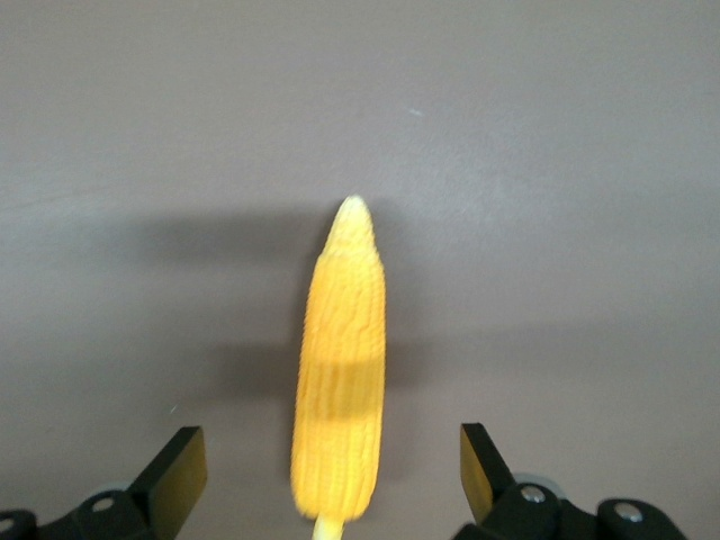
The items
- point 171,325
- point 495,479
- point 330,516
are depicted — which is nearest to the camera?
point 495,479

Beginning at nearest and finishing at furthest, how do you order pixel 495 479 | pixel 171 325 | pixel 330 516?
1. pixel 495 479
2. pixel 330 516
3. pixel 171 325

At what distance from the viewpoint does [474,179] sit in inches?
10.15

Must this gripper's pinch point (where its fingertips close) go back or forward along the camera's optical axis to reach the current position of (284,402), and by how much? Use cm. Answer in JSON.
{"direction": "forward", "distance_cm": 10.7}

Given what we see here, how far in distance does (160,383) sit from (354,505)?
0.138 metres

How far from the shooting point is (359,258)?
0.758ft

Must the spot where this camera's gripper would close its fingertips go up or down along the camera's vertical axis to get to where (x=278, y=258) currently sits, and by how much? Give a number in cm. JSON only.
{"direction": "up", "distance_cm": 6.8}

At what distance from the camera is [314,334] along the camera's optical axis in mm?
228

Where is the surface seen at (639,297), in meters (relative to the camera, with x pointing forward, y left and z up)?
(0.267, -0.171, -0.016)

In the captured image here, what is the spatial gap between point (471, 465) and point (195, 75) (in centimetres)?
24.5

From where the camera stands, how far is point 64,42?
0.807 ft

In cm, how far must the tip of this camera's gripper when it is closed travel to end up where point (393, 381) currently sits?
11.1

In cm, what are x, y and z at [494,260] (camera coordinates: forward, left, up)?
(26.3, -8.0, 0.7)

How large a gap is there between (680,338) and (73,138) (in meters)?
0.387

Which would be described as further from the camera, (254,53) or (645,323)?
(645,323)

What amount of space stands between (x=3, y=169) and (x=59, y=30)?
0.086 meters

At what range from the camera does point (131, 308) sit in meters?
0.263

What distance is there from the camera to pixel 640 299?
26.7 cm

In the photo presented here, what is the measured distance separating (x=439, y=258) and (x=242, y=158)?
5.14 inches

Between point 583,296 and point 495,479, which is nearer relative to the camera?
point 495,479

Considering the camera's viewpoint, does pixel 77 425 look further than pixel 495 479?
Yes

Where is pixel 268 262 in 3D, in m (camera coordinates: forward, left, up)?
(0.261, 0.057, 0.005)

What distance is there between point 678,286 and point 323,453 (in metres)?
0.236

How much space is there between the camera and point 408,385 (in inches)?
10.67

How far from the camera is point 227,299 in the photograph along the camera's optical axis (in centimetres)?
26.3

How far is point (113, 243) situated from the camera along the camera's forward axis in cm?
25.8

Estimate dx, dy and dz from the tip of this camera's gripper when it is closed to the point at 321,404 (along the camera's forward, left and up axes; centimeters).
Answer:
(6.3, 1.1, -1.0)
